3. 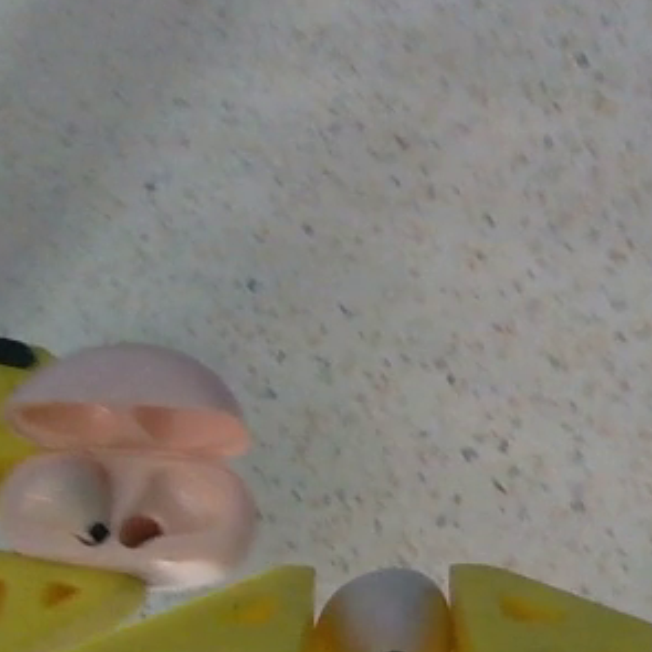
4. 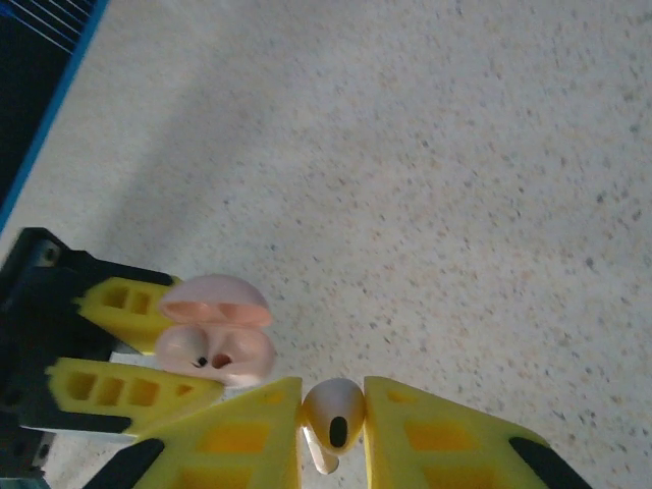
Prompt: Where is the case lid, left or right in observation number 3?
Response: left

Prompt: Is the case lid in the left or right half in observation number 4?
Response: left

